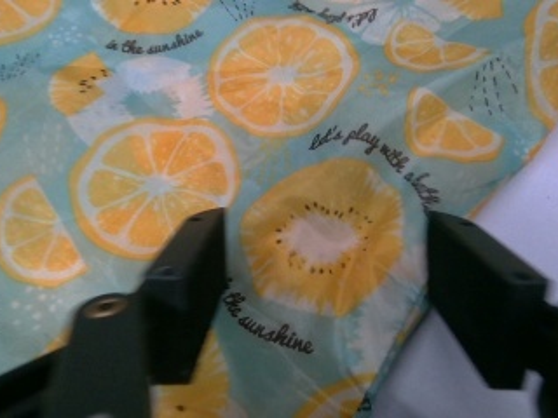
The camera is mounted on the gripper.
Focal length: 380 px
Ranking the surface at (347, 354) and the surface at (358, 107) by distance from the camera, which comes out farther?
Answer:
The surface at (358, 107).
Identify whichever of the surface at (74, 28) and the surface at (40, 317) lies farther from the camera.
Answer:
The surface at (74, 28).
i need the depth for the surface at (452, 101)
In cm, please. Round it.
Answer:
12 centimeters.
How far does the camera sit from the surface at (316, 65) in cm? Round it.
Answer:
13 centimeters.
